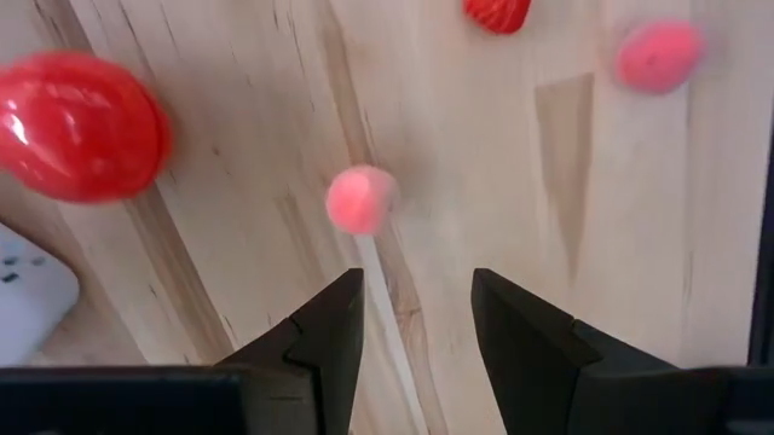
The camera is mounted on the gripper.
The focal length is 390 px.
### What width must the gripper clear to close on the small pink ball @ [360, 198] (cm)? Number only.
3

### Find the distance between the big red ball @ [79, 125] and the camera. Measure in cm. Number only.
13

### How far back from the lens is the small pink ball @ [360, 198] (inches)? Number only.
7

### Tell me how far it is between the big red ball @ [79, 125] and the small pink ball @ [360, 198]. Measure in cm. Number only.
10

